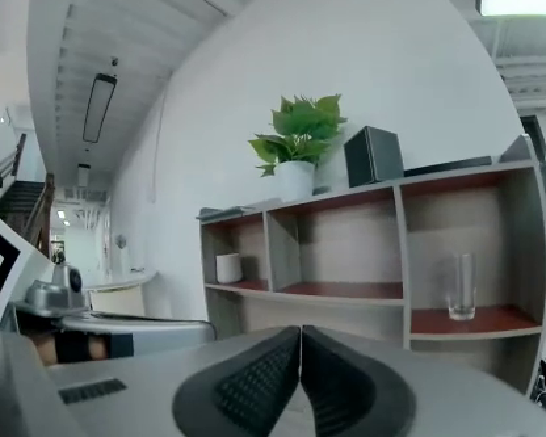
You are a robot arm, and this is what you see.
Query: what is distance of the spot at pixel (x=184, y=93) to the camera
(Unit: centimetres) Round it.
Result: From the lens, the spot at pixel (x=184, y=93) is about 133 centimetres away.
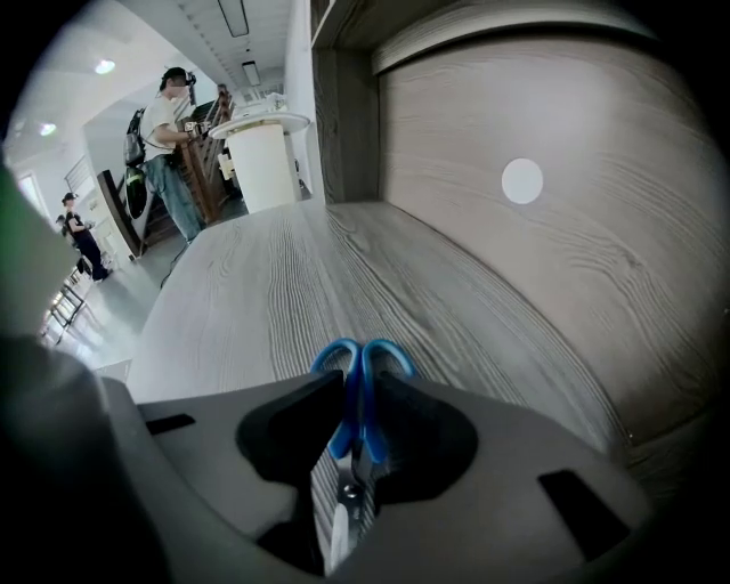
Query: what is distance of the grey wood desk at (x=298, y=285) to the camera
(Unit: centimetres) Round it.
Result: From the lens, the grey wood desk at (x=298, y=285) is about 17 centimetres away.
